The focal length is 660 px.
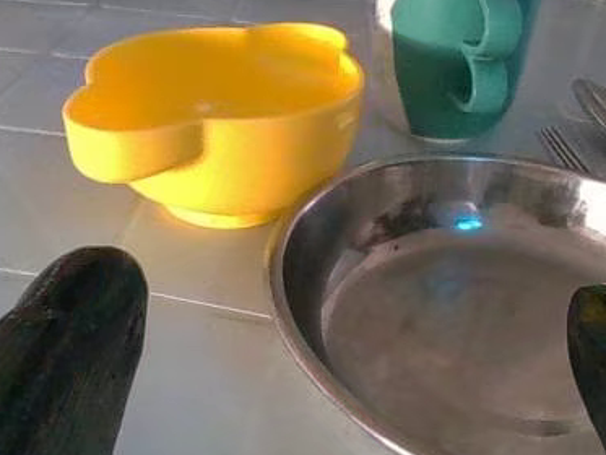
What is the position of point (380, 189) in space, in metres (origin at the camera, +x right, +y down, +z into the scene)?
(0.029, -0.014, 0.248)

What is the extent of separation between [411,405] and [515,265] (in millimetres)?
82

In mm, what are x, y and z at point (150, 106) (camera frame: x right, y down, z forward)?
(-65, -51, 283)

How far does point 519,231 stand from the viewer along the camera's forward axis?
25.6 centimetres

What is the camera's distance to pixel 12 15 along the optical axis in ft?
1.676

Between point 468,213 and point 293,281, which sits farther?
point 468,213

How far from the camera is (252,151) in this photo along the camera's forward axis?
227 mm

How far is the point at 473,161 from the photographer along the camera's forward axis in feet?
0.843

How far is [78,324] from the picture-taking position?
76 mm

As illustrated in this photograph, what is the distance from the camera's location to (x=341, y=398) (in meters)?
0.168

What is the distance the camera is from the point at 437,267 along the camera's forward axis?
9.49 inches

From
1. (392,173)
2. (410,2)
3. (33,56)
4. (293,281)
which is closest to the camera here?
(293,281)

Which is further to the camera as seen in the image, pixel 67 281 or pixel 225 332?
pixel 225 332

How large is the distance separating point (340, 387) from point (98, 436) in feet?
0.326

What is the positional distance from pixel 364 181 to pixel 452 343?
6.9 centimetres

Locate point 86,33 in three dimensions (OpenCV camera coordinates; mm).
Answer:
(-156, -140, 482)

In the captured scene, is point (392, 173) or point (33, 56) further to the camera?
point (33, 56)

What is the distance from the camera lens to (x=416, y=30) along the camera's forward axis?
12.49 inches

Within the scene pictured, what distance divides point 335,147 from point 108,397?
172 mm

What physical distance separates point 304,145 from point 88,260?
0.484 feet

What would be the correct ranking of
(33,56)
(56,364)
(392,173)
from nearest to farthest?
(56,364)
(392,173)
(33,56)

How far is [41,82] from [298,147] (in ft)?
0.767

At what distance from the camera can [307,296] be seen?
0.721 ft
